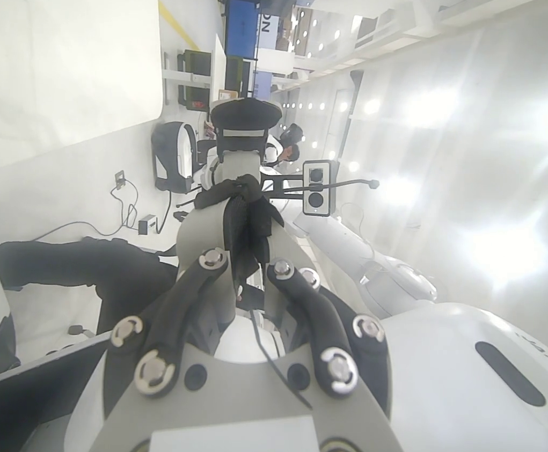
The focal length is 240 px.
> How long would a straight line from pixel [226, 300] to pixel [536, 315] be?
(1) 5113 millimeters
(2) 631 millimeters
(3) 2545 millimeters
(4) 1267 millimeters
1
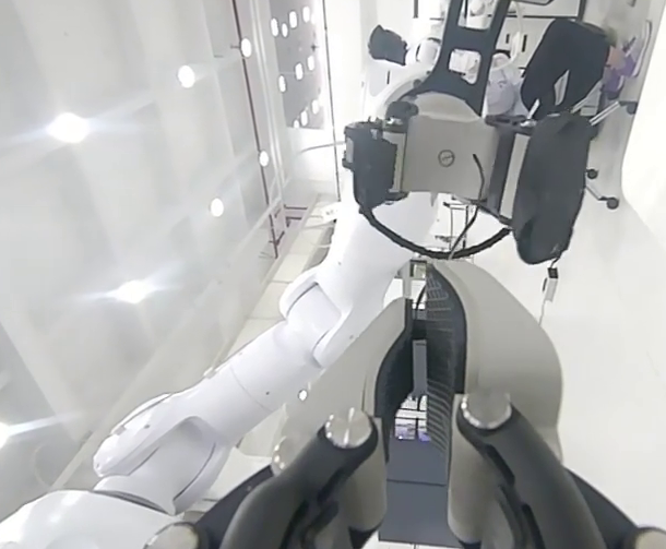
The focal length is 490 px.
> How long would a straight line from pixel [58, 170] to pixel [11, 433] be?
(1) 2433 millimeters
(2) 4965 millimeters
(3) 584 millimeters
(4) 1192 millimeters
1
